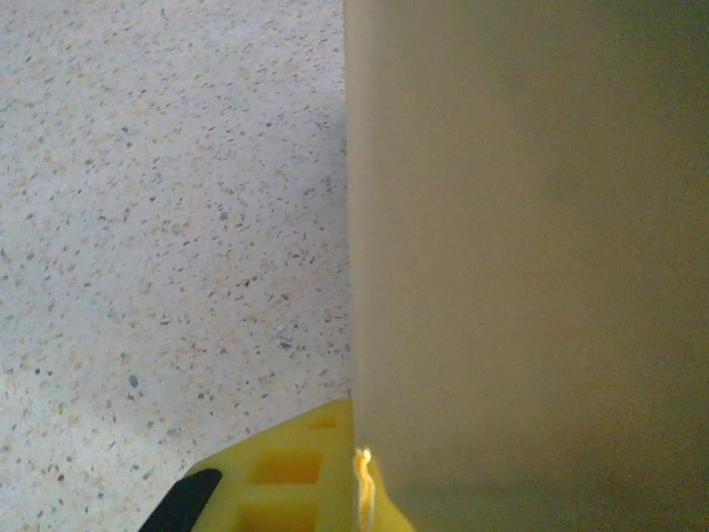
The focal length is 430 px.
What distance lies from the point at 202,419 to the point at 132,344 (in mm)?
47

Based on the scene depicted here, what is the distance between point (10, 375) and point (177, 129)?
144 mm

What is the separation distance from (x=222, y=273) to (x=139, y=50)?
0.556 ft

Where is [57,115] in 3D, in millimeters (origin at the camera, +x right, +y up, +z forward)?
(-169, 85, 243)

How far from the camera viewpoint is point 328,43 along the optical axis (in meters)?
0.272

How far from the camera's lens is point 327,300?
196mm

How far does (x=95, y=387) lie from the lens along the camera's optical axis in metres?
0.178

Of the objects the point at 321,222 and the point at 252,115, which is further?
the point at 252,115

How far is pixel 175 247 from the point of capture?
8.14 inches

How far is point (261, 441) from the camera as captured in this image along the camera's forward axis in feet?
0.234

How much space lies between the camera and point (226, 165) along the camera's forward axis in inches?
9.01

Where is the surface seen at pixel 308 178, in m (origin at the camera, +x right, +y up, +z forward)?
(-0.024, 0.045, 0.225)

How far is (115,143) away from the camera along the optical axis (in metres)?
0.235

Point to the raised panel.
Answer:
(521, 256)

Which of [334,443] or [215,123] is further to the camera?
[215,123]

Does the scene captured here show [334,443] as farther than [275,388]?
No

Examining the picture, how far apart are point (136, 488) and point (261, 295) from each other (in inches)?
3.49

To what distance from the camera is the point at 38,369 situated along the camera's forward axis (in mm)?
181
